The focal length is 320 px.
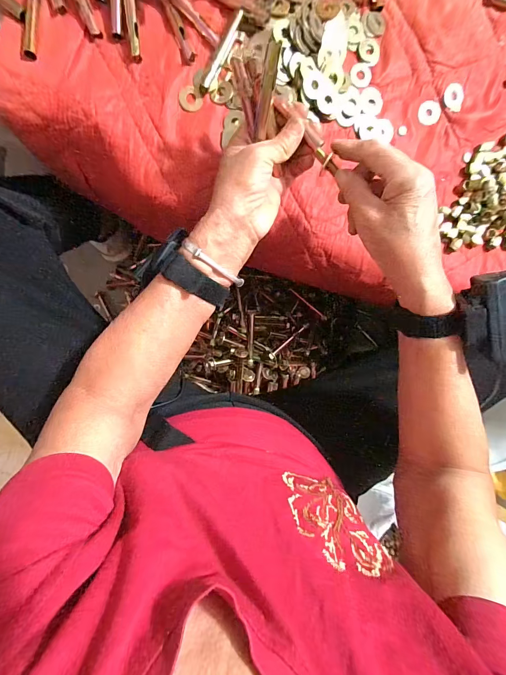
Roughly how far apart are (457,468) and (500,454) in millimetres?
551

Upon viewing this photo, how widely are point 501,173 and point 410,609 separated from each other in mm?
443

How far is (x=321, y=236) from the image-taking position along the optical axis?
1.217 ft

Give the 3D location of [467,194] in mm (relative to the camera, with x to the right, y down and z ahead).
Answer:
(254, -169, 378)

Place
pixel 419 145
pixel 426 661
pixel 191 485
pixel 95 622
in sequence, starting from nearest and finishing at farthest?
pixel 95 622, pixel 426 661, pixel 191 485, pixel 419 145

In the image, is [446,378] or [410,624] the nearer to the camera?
[410,624]

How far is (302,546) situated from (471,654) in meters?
0.10

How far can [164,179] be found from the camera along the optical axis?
344 mm

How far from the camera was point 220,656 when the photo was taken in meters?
0.15

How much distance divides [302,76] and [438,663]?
48.6 cm

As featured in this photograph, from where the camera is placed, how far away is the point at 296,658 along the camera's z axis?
0.16 metres

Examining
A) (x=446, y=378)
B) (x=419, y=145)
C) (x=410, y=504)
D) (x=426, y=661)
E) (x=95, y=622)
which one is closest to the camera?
(x=95, y=622)

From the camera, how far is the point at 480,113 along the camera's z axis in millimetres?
374

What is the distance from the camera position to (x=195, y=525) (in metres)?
0.22

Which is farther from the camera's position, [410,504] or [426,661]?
[410,504]

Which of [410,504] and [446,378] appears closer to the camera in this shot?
[446,378]

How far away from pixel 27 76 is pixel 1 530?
39.9 cm

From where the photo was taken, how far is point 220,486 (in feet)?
0.86

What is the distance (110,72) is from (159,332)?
0.28m

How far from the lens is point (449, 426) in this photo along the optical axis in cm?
29.0

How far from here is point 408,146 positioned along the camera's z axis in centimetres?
37.1

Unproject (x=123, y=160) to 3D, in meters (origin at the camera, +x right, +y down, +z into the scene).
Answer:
(-0.137, -0.186, 0.336)

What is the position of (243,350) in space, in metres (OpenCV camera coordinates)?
(-0.018, 0.025, 0.608)
